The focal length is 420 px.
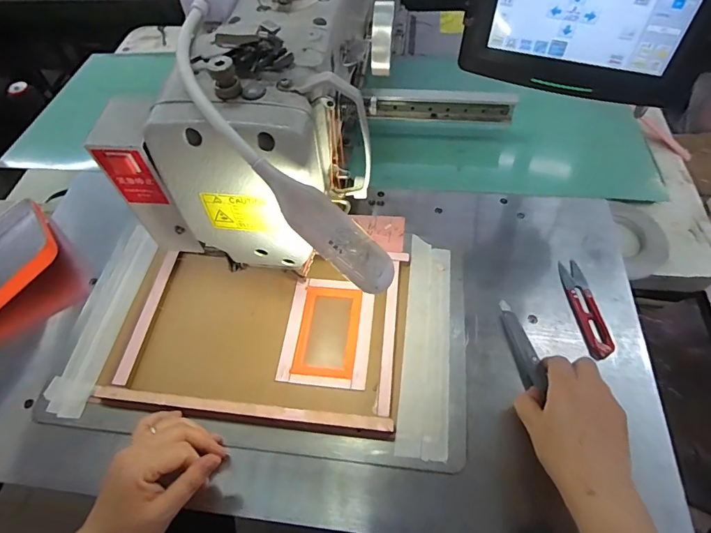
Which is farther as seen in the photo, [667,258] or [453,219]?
[667,258]

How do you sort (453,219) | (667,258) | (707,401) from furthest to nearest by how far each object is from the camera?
(707,401), (667,258), (453,219)

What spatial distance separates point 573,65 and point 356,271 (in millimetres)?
303

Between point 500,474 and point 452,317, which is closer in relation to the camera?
point 500,474

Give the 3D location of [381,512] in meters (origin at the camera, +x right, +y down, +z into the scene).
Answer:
(0.023, 0.216, 0.371)

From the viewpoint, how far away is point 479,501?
1.207 ft

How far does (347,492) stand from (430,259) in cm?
26.4

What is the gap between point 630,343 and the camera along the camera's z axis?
0.44 m

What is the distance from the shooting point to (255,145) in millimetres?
270

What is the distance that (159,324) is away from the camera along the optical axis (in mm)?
476

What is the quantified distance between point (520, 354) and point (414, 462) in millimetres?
153

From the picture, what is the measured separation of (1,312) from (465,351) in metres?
0.54

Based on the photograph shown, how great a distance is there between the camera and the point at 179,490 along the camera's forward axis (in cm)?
34.3

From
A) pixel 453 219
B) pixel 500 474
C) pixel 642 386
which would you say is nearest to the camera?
pixel 500 474

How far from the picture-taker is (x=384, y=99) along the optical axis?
608 millimetres

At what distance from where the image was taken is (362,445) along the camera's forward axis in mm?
396

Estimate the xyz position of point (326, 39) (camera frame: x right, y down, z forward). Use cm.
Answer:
(-2.2, -17.2, 32.0)

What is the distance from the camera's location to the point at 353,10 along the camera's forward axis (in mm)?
436

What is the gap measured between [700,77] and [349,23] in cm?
109.0

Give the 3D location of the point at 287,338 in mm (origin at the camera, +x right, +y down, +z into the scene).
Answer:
(-73, 78, 458)

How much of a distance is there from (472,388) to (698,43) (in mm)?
356

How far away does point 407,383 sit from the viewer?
42.5 centimetres

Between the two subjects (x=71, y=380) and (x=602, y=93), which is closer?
(x=602, y=93)
